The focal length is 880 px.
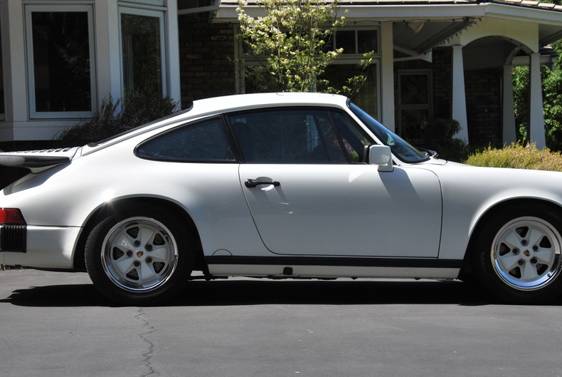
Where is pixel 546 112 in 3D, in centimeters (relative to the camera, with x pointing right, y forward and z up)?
(727, 2393, 206)

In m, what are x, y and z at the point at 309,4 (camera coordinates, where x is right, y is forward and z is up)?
(0.42, 12.86, 2.67)

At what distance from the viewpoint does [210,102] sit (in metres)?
6.78

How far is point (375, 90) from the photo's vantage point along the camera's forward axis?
1613cm

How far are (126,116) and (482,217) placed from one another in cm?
528

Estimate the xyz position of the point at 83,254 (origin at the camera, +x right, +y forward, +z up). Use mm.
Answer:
(-1436, 6456, -477)

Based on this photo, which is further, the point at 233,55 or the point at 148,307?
the point at 233,55

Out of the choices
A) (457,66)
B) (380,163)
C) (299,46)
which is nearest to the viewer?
(380,163)

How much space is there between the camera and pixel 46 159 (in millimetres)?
6583

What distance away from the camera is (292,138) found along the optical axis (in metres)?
6.57

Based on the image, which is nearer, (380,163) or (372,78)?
(380,163)

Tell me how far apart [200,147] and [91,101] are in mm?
4647

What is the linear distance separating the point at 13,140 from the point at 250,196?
207 inches

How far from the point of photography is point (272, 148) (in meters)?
6.57

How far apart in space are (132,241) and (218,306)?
0.79 meters

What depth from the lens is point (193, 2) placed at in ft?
46.4

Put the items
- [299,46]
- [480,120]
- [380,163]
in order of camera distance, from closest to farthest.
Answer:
1. [380,163]
2. [299,46]
3. [480,120]

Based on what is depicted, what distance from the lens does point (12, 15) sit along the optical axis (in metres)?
10.6

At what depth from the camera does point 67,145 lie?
10.2 m

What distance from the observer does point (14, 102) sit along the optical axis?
10.6 meters

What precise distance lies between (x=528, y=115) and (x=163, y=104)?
9.46m

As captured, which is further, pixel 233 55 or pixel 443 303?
pixel 233 55

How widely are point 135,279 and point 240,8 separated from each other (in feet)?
24.2
